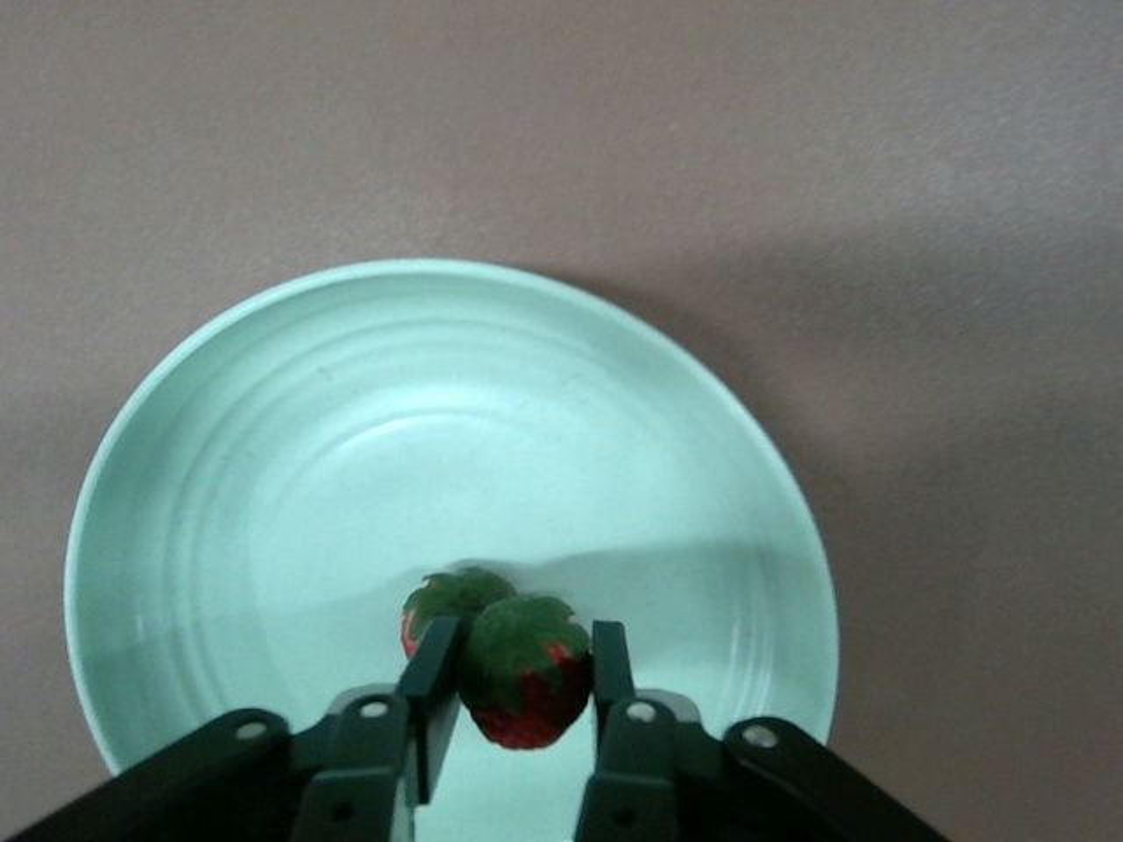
If the robot picked up the strawberry at (523,658), which way would it have to carry it in the image to reach the pale mint-green plate at (376,425), down or up?
a) down
b) up
b) up
Hey, can you tell me if the strawberry at (523,658) is narrower than 50 millimeters?
a) No
b) Yes
b) Yes
